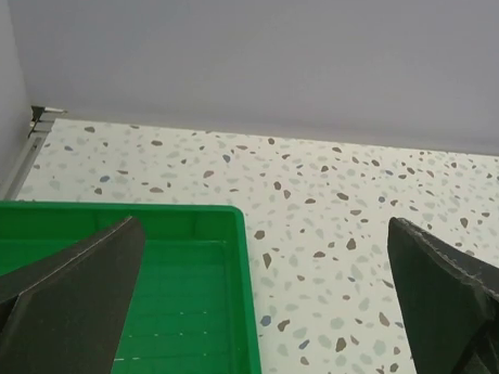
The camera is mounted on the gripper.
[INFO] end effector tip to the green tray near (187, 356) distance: 386 mm.
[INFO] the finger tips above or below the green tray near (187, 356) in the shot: Above.
